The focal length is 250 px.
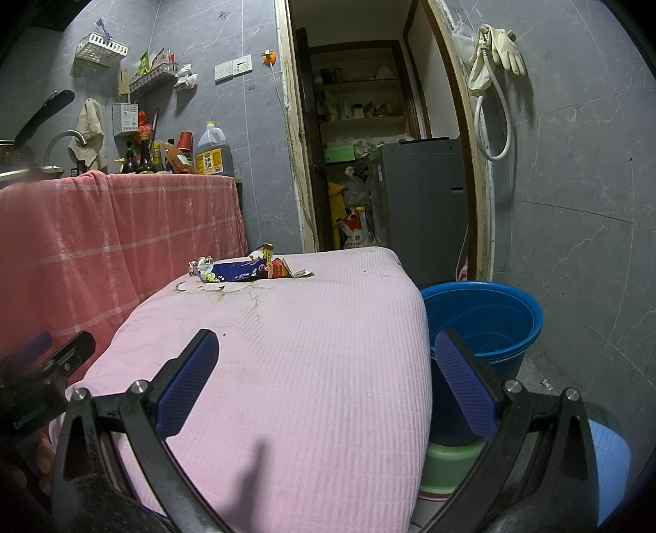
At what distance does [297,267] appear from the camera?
0.479m

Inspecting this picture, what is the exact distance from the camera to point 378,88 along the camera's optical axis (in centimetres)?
184.3

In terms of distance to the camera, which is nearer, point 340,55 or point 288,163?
point 288,163

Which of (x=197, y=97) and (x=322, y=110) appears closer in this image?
(x=197, y=97)

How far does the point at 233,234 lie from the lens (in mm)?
806

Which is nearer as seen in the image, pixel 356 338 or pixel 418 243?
pixel 356 338

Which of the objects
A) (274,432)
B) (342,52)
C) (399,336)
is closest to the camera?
(274,432)

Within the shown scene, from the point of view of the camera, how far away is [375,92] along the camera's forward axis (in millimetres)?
1859

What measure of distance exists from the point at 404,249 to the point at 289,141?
796 millimetres

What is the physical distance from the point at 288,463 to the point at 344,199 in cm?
188.4

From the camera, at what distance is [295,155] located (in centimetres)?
87.2

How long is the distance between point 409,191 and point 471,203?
1.173ft

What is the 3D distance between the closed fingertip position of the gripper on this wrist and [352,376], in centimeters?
7.8

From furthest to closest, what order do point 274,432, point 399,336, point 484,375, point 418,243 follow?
point 418,243 → point 399,336 → point 274,432 → point 484,375

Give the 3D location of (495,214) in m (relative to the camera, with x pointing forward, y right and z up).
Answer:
(0.815, 0.680, 0.183)

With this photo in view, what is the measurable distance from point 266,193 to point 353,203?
1080 mm

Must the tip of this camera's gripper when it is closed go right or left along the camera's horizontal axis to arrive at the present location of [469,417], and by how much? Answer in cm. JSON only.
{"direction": "right", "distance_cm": 5.3}

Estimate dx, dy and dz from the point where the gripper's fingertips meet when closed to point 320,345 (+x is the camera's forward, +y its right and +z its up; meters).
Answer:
(0.091, -0.003, -0.041)

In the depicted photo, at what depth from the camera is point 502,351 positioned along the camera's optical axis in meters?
0.258

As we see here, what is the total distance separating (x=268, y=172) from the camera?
2.925 ft

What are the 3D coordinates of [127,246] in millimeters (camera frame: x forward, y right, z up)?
(377, -377, 28)

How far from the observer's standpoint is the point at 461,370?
81mm

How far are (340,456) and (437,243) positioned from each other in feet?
4.277

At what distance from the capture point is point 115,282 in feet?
1.088

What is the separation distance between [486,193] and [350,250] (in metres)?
0.685

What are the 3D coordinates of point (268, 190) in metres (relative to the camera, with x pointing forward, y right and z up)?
(0.910, -0.207, 0.266)

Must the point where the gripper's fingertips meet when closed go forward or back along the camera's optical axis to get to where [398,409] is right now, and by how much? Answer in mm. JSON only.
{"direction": "forward", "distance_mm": 19}
